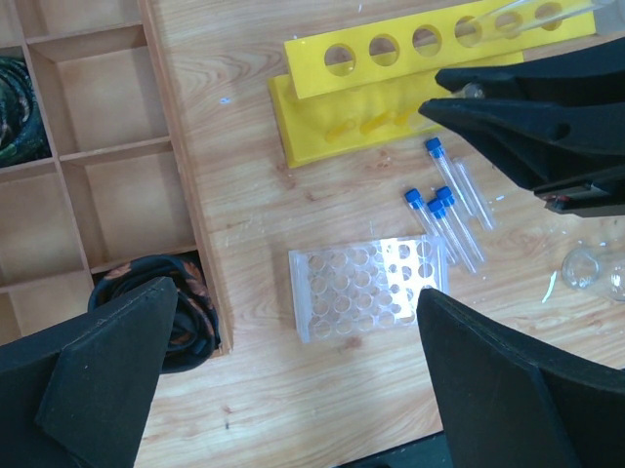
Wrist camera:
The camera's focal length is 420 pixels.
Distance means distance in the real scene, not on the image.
Query: Straight-line distance, the spot at pixel (518,264) to the spot at pixel (196,360)? Answer in a sentence.
Result: It comes to 31.6 cm.
Query: Is the spot at pixel (224,126) more distant from the camera than 83 cm? Write 1 for yes and 0 for no.
Result: 0
Query: closer one? the spot at pixel (196,360) / the spot at pixel (467,414)
Answer in a sentence.
Result: That would be the spot at pixel (467,414).
